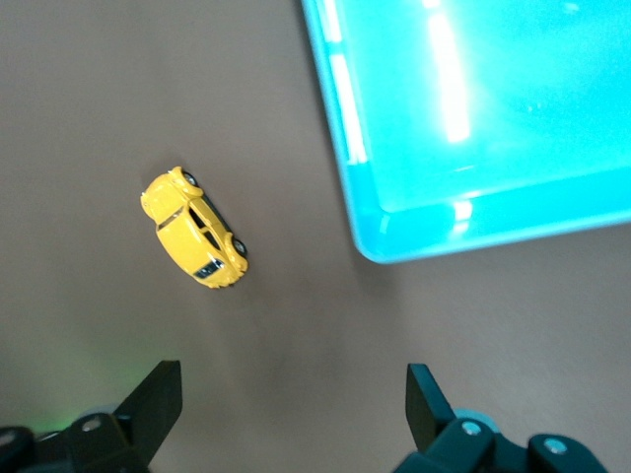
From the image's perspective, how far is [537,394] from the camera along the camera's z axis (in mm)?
314

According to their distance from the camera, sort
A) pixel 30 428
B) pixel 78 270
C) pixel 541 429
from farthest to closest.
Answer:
1. pixel 30 428
2. pixel 78 270
3. pixel 541 429

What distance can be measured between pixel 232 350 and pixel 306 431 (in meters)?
0.104

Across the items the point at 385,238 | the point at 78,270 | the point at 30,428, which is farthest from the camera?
the point at 30,428

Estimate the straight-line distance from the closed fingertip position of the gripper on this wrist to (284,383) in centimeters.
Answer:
20.1

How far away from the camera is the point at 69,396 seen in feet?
1.310

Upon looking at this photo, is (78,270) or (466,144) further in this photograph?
(78,270)

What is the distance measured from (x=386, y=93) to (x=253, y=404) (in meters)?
0.299

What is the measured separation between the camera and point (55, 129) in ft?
1.099

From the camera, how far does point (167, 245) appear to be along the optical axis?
0.995 ft

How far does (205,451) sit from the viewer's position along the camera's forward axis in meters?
0.385

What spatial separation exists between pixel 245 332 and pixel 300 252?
0.093m

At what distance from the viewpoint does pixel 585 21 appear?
254 mm

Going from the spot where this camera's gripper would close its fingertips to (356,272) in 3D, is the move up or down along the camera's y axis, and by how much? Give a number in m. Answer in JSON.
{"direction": "up", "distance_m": 0.036}

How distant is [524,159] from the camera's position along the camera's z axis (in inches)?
10.90

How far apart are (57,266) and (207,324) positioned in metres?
0.159

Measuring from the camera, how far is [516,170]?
0.279 m

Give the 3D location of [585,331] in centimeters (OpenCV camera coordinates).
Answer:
(20.9, 7.1, 29.7)

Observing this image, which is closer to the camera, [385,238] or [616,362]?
[385,238]

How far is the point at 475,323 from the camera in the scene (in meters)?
0.310

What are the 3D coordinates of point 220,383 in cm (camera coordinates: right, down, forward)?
(-9.4, 13.7, 36.4)

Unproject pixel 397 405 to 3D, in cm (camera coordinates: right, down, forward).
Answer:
(7.0, 14.6, 33.8)

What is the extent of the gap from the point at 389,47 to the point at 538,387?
11.61 inches

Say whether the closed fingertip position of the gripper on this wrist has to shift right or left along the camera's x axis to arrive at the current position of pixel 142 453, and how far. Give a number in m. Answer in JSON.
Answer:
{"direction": "left", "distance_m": 0.044}

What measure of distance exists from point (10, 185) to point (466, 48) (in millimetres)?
412

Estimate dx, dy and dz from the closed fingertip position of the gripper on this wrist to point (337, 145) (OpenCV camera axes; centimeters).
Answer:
(2.0, -11.2, 3.7)

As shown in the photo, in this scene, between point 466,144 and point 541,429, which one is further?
point 541,429
